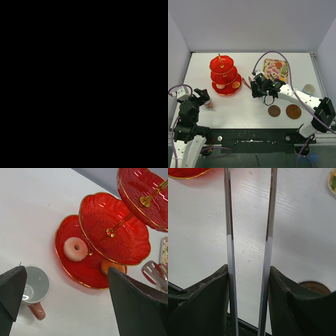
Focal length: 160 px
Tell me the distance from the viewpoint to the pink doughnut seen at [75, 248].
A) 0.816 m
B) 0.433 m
B
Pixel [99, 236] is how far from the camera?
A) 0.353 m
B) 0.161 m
A
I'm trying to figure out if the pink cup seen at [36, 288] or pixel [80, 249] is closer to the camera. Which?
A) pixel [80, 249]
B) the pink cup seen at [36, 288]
B
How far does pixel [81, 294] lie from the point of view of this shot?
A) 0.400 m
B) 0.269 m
A
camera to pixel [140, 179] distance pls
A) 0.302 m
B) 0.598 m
A
